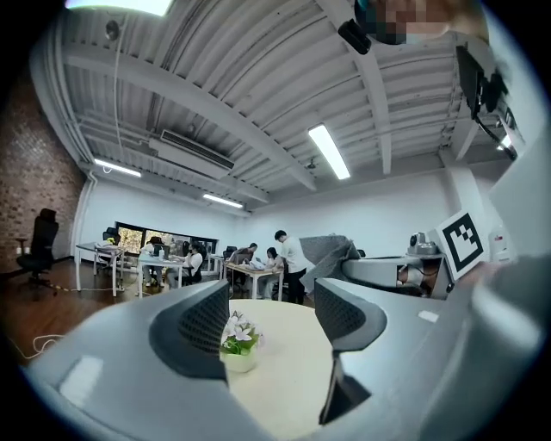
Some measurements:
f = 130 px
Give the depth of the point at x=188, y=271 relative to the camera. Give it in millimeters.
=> approx. 2173 millimeters
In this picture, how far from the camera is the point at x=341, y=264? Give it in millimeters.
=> approx. 167 millimeters
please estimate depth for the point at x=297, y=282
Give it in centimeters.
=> approx. 239.4 centimeters
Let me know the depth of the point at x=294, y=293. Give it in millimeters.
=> approx. 2387 millimeters
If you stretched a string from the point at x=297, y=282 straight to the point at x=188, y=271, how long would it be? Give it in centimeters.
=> approx. 216.4 centimeters
